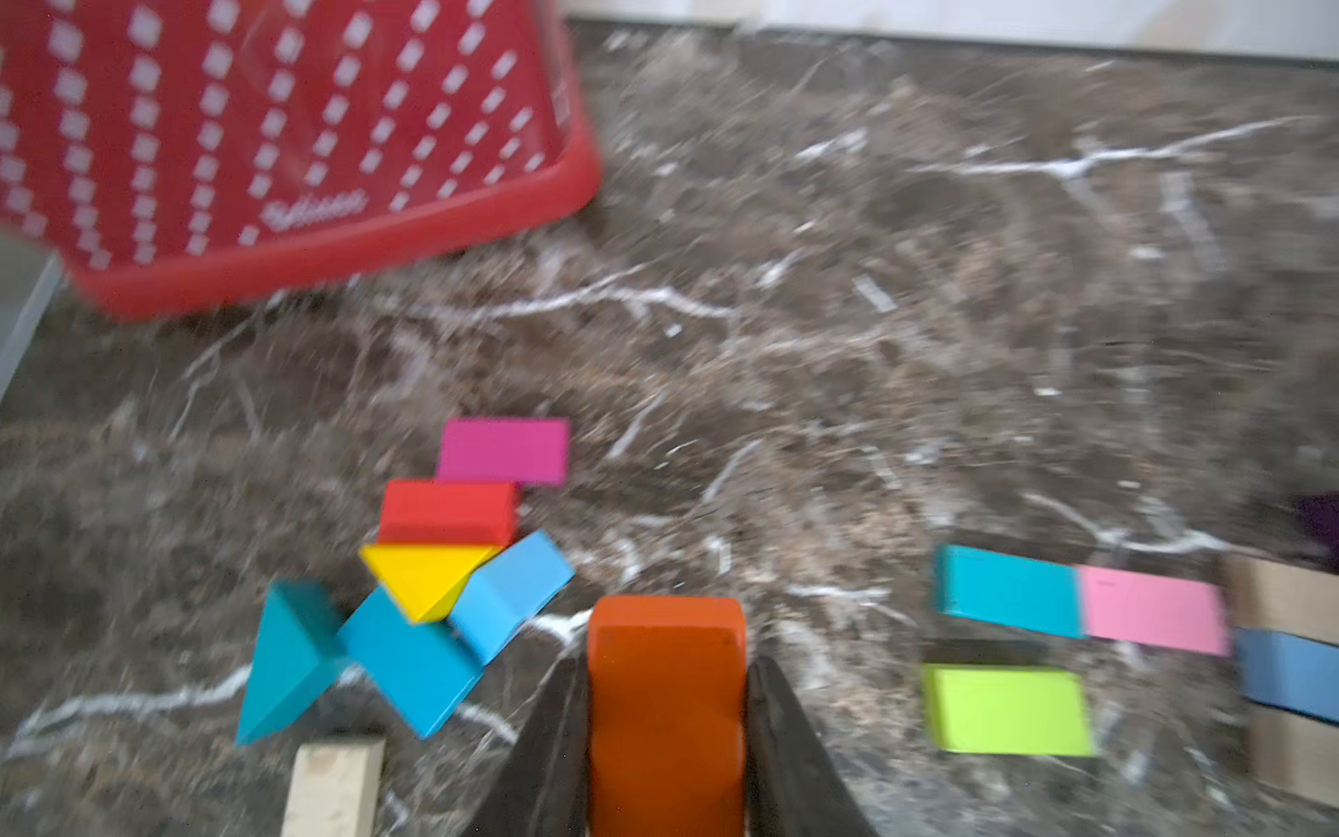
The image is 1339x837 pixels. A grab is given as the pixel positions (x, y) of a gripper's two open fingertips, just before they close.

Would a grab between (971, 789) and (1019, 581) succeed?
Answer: No

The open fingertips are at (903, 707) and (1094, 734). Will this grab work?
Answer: Yes

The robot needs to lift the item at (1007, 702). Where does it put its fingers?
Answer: [[907, 705], [1086, 695]]

